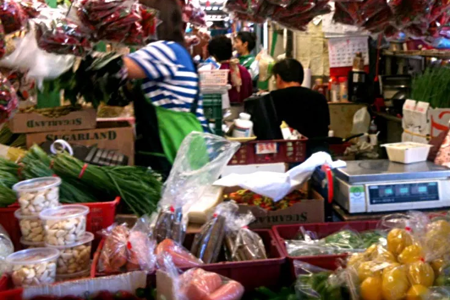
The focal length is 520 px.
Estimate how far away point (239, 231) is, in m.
1.927
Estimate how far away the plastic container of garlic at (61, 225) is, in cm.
174.1
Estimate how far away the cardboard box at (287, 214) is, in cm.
220.1
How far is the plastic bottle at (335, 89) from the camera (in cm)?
688.7
